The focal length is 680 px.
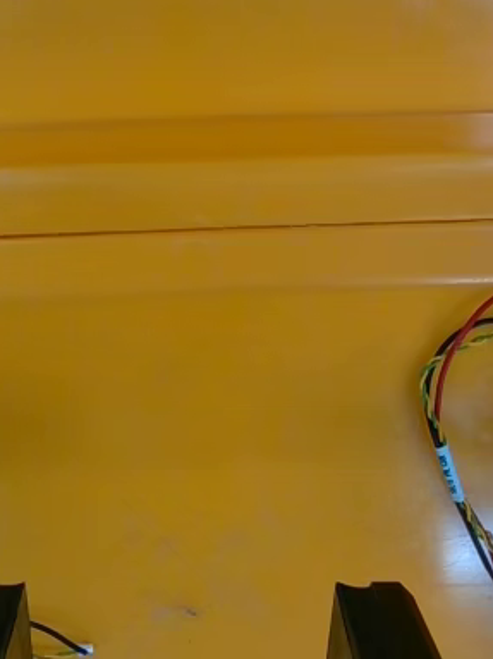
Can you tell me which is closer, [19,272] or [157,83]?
[19,272]

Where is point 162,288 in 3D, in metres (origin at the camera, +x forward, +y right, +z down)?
(0.154, -0.019, -0.009)

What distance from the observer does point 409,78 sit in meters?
0.203

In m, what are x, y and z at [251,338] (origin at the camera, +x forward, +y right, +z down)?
(0.228, 0.001, 0.003)

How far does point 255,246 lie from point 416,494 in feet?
0.464

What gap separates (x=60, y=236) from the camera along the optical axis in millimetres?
147

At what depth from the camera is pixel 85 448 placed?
237mm

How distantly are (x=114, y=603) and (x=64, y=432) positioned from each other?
7.4 centimetres

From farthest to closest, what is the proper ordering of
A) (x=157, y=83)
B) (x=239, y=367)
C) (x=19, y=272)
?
(x=239, y=367), (x=157, y=83), (x=19, y=272)

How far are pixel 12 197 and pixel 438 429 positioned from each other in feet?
0.534

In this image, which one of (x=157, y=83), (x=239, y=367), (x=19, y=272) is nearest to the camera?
(x=19, y=272)

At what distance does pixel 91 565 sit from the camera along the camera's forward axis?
25.4 centimetres

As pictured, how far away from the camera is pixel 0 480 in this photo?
0.783 ft

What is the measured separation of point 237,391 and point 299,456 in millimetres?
34

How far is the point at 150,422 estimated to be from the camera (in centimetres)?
23.6

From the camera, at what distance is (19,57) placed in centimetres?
19.0

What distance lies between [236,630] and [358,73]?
0.680 feet

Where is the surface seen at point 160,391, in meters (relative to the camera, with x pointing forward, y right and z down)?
(0.232, -0.029, 0.021)

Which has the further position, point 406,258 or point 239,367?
point 239,367

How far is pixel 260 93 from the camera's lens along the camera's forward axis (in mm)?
201

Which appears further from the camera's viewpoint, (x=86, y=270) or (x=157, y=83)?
(x=157, y=83)

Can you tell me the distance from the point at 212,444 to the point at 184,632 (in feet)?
0.268

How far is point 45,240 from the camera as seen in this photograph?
0.147m
